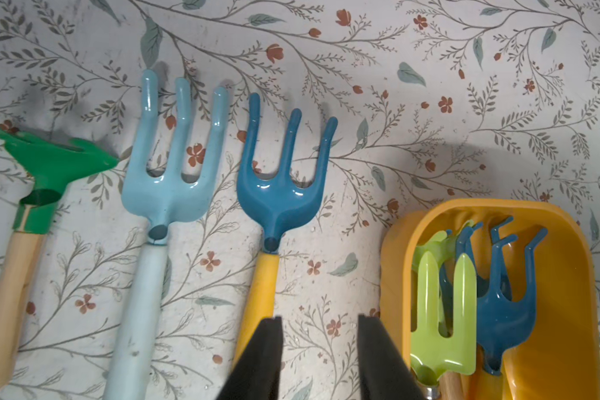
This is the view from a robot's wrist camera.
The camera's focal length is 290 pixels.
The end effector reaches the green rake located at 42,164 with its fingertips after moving 18.8 centimetres left, 0.0 centimetres up and 11.7 centimetres forward.
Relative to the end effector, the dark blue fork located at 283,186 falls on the left.
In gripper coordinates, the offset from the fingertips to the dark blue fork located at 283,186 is 2.6 centimetres left, 3.2 centimetres down and 14.3 centimetres forward.
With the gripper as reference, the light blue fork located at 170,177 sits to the left.
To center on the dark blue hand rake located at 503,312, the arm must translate right.
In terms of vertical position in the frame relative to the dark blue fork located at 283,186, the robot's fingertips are further down.
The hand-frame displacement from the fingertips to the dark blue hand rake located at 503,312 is 16.4 centimetres right, 13.2 centimetres down and 11.0 centimetres forward.
